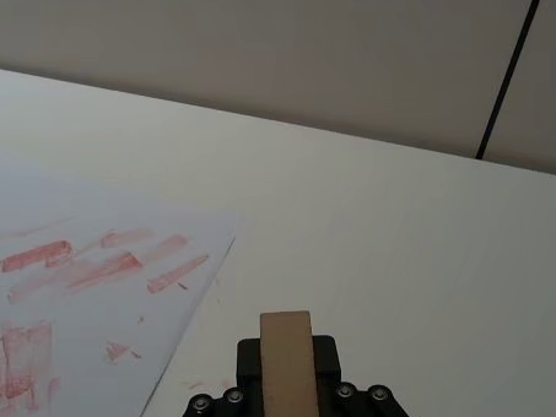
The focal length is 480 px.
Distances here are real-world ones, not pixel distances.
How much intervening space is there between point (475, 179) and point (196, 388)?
249 millimetres

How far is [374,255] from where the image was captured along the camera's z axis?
1.023ft

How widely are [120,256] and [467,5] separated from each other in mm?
289

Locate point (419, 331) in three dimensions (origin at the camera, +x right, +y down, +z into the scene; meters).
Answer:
(0.081, 0.071, 0.276)

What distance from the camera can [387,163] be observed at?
1.220 feet

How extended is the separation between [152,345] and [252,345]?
13.1cm

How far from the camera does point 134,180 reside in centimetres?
35.0

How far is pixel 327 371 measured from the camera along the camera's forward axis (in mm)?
147

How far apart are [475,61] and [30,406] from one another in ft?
1.19

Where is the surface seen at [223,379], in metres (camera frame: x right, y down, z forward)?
(-0.029, 0.091, 0.254)

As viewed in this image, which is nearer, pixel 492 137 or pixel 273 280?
pixel 273 280

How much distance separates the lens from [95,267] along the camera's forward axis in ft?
0.98

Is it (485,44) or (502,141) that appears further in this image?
(502,141)

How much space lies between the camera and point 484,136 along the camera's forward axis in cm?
38.7

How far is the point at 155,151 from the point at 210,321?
15.4cm

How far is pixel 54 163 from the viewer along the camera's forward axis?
36.0cm

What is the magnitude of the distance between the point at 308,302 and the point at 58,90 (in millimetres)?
300

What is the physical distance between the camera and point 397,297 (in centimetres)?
29.1

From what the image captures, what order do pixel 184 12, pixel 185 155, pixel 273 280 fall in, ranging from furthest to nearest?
pixel 184 12 > pixel 185 155 > pixel 273 280

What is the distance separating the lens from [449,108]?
0.38 metres

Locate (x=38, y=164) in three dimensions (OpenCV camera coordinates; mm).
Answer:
(-178, -32, 358)

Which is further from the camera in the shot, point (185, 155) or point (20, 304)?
point (185, 155)

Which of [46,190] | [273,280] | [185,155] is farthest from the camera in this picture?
[185,155]
